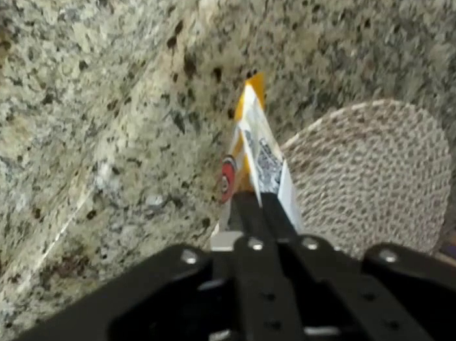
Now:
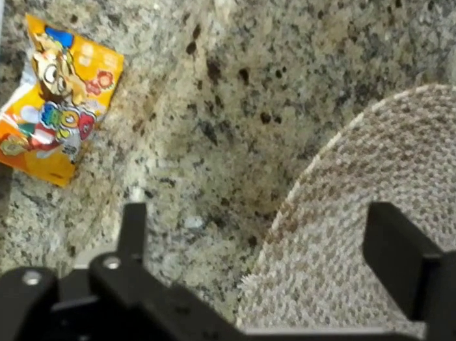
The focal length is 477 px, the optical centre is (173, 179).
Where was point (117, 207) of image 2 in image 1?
[85, 179]
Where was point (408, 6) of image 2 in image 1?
[376, 27]
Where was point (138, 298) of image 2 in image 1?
on the gripper
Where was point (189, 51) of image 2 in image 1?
[169, 45]
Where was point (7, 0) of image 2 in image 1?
out of view
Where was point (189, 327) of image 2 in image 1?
on the gripper
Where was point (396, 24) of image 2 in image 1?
[363, 42]
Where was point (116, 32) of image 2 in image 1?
[102, 12]
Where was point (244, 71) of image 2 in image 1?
[218, 69]
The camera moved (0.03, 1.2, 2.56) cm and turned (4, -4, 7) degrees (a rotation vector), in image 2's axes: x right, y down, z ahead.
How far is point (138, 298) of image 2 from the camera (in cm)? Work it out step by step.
Same point in image 1: it moves with the camera, so can't triangulate
Depth: about 9.9 cm
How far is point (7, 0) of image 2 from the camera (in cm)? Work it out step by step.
Same point in image 1: out of view, so can't triangulate
Depth: about 33.5 cm
